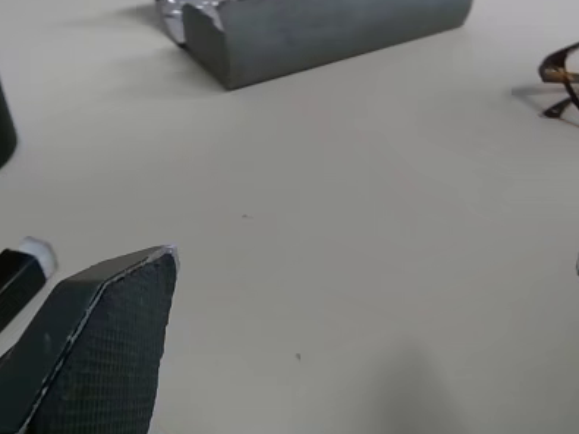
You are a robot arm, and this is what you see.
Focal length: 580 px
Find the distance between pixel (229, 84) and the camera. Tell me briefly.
Around 27.3 centimeters.
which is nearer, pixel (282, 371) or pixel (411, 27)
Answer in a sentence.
Pixel (282, 371) is nearer.
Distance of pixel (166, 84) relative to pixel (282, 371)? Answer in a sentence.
The distance is about 18.0 centimeters.
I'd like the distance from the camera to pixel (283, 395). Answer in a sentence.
Pixel (283, 395) sits about 14.2 centimeters away.
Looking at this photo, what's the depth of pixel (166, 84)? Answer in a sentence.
I'd estimate 28.3 centimeters.
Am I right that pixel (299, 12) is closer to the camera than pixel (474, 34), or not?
yes
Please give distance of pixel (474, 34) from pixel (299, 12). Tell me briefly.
Estimated: 10.7 centimeters.
